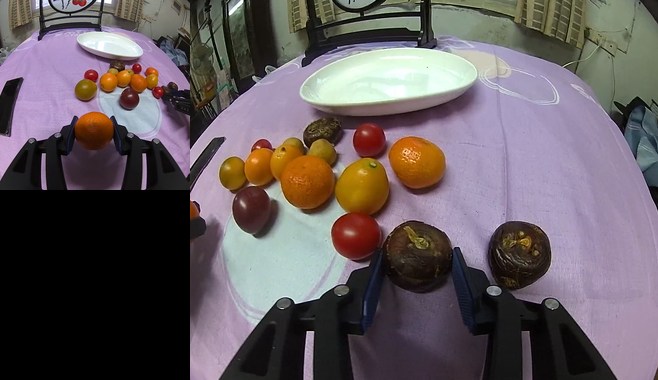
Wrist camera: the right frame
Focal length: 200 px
- Estimate how far the point at [534, 73] lies from the point at [326, 233] in the physical scene.
- Somewhere around 45 centimetres.
- Distance between the point at [435, 309] and the point at [263, 279] please
- approx 13 centimetres
- Which is the closer of the two, the point at [534, 73] or the point at [486, 265]?
- The closer one is the point at [486, 265].
- Estimate how far the point at [486, 265] lies from the point at [256, 245] in the physical scene.
- That's roughly 18 centimetres.
- The point at [326, 233] is how far from the camera?
- It's 13 centimetres away.
- What depth does the camera see the point at [256, 245] at?
- The camera is 12 centimetres from the point at [256, 245].
- Where along the depth axis is the point at [263, 279], counting from the camera?
- Around 10 centimetres.
- What distance is the point at [398, 251] from the camera at?
- Around 10 centimetres.
